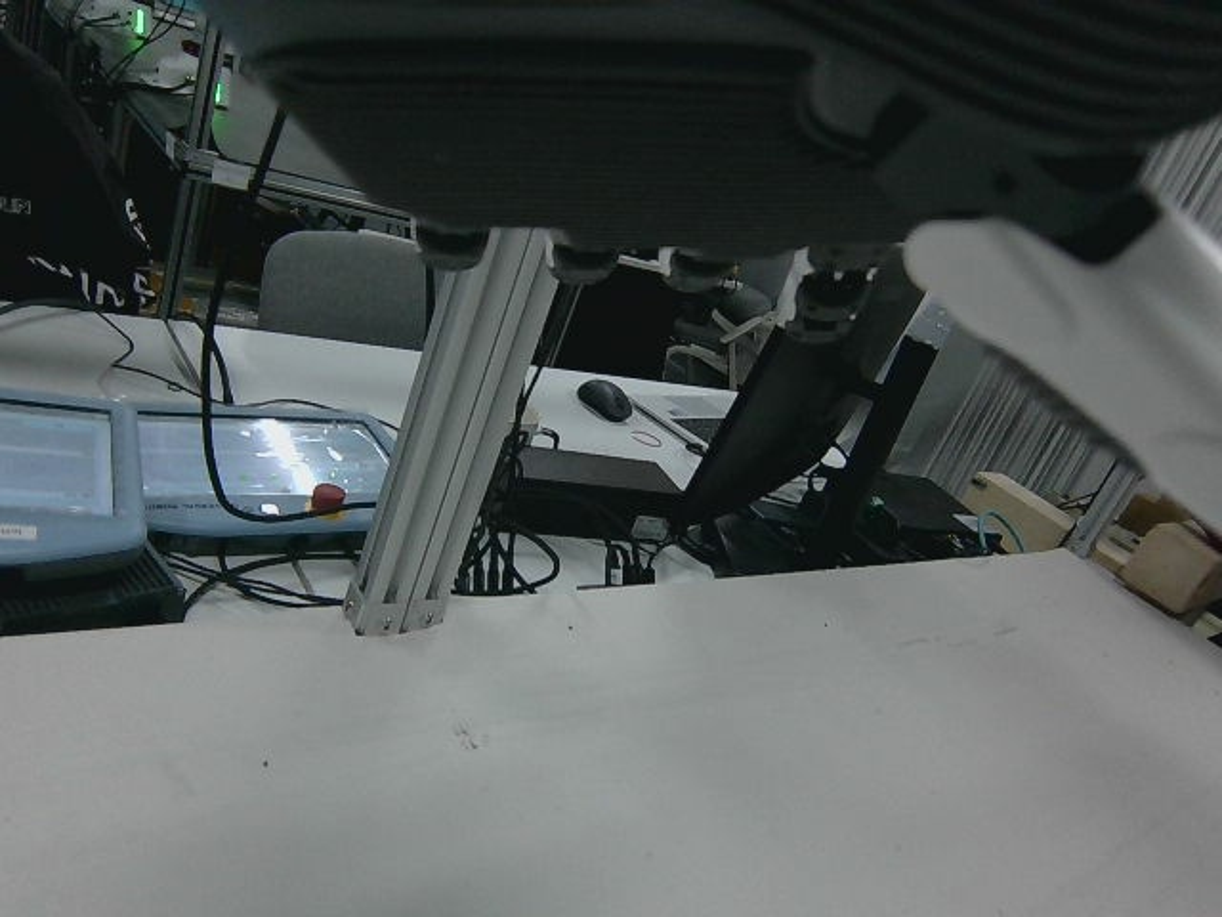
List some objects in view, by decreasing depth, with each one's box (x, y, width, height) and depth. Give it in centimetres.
cardboard box: [960, 472, 115, 80], 150.8 cm
black computer mouse: [577, 378, 57, 44], 142.9 cm
cardboard box: [1090, 539, 42, 36], 141.4 cm
gray office chair: [258, 231, 168, 119], 131.4 cm
cardboard box: [1121, 523, 101, 92], 129.2 cm
black bag: [0, 32, 153, 279], 113.7 cm
black monitor: [678, 248, 244, 275], 95.7 cm
aluminum profile post: [346, 229, 212, 405], 52.4 cm

